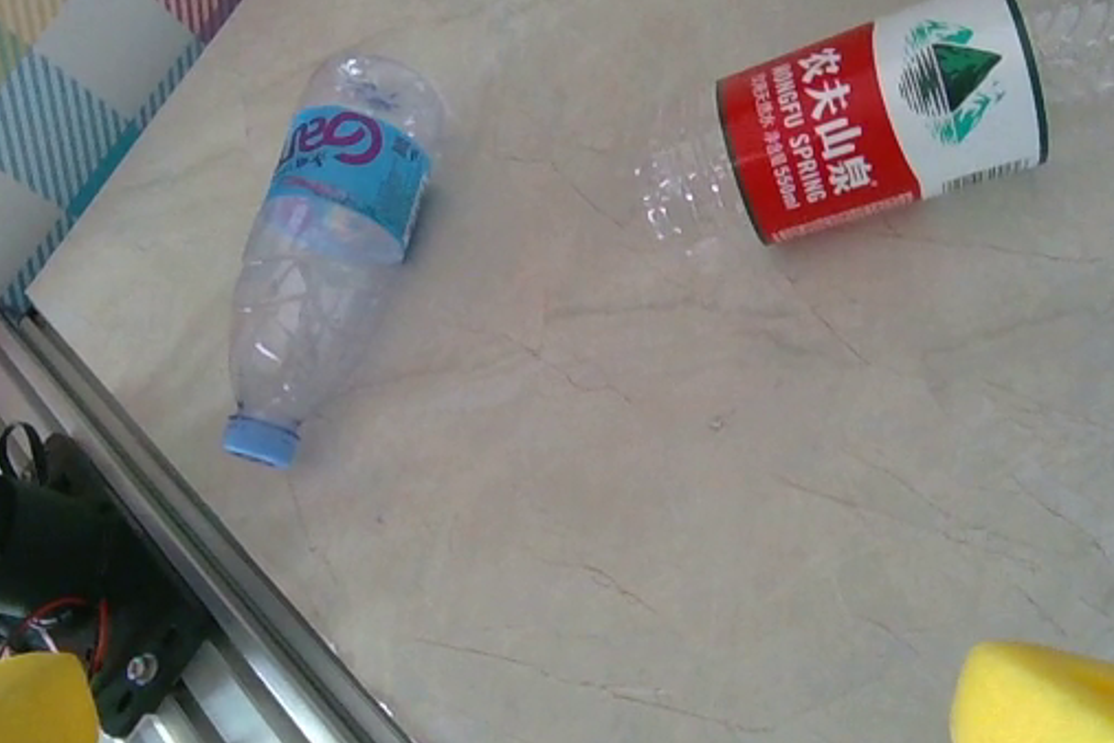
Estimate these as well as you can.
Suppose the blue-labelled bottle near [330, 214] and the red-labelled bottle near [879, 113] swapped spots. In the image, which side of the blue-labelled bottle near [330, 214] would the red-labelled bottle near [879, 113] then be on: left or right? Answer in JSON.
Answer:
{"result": "left"}
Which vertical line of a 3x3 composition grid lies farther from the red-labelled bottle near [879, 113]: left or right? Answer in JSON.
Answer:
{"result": "left"}
